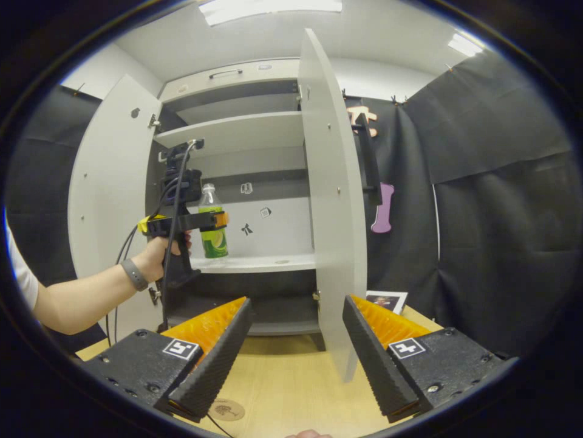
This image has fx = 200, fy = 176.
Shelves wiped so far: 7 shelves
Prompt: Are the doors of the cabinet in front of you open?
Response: Yes, the cabinet doors are open.

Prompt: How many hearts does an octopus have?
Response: Three hearts.

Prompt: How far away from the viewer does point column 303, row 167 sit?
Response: Somewhere near 76.7 centimetres.

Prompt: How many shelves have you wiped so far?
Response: 7 shelves

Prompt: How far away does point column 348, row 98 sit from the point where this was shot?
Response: 103.6 centimetres.

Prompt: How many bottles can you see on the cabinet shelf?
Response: Just one bottle.

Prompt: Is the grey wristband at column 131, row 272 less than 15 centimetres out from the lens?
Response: Nope

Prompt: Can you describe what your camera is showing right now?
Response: A person's arm is holding a black hand-held gripper up to a green-labelled bottle in an open pale cabinet, with my own black and orange gripper jaws in front and dark curtains around.

